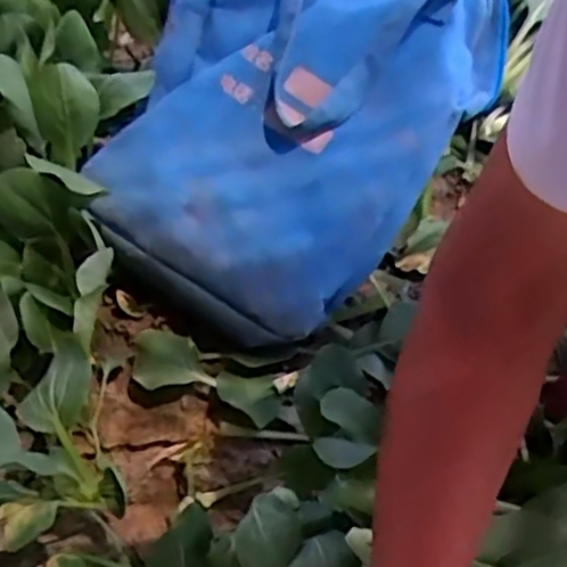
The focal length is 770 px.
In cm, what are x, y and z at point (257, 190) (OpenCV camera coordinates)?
(-1.9, -7.0, 59.1)

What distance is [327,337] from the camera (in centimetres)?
60.5

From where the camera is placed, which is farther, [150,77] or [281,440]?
[150,77]

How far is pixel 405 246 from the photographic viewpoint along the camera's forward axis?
0.640 metres

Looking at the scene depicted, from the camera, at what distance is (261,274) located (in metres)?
0.572

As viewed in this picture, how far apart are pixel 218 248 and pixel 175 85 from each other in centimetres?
14.7

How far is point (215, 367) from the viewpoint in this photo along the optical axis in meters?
0.609

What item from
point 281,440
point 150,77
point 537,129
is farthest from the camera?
point 150,77

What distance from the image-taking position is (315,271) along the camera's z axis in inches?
22.42

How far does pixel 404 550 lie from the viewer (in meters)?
0.340

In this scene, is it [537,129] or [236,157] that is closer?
[537,129]

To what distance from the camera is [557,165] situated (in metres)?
0.283

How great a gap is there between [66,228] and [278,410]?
9.28 inches

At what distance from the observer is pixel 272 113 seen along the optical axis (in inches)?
23.91

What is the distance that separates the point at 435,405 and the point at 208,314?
11.36 inches

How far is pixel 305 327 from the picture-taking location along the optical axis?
1.872 feet

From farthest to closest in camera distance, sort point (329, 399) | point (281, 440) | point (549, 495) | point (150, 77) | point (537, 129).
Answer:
point (150, 77) → point (281, 440) → point (329, 399) → point (549, 495) → point (537, 129)

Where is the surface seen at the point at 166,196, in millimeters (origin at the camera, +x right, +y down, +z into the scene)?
(-89, -66, 606)

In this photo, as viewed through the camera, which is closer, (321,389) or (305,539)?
(305,539)

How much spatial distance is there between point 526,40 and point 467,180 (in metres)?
0.137

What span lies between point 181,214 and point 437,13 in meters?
0.248

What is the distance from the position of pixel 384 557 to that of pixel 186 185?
0.344m

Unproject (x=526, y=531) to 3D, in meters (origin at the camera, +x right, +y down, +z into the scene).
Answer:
(0.136, 0.139, 0.412)
